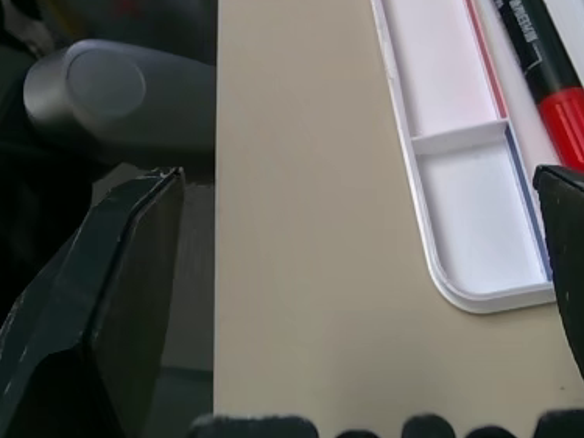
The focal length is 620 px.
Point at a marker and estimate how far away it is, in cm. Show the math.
Pixel: (536, 61)
Edge pixels: (517, 55), (559, 38)
Apparent size = sqrt((559 - 517)**2 + (55 - 38)**2) = 45 px
Actual size ~ 1.6 cm
Depth = focal length * actual size / apparent size = 620 * 1.6 / 45 = 22.0 cm
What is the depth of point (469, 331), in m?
0.204
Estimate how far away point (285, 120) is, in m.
0.255
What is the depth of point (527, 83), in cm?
23.1
